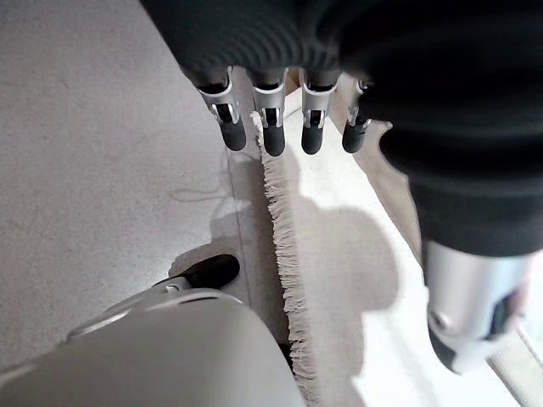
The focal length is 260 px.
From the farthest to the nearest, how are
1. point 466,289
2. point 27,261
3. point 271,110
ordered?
point 27,261 > point 271,110 > point 466,289

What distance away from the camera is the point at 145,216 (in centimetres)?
58.0

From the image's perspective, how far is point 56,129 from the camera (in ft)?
1.891

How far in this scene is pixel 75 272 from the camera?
0.547m

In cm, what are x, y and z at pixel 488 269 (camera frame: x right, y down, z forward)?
(6.2, 1.5, 7.9)

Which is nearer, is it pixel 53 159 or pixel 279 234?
pixel 279 234

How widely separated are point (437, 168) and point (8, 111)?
82.1 centimetres

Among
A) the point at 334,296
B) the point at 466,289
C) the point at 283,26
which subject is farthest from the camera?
the point at 334,296

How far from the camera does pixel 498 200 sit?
0.206 feet

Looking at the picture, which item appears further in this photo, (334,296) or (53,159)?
(53,159)

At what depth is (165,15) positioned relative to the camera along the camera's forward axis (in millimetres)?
66

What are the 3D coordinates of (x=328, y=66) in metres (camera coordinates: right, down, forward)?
(0.014, -0.041, 0.072)

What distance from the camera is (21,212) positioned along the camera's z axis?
542mm

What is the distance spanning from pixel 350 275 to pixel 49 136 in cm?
67.6

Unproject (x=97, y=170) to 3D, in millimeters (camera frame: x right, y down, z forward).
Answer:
(-391, -106, 578)

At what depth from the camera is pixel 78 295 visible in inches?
21.38

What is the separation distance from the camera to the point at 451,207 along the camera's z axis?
71 millimetres

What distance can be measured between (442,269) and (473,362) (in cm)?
4.7

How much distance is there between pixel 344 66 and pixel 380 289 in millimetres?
333

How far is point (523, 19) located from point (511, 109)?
0.014 metres

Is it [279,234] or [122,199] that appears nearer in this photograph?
[279,234]

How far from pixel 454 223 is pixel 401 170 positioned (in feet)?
0.068

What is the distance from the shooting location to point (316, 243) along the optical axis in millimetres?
393
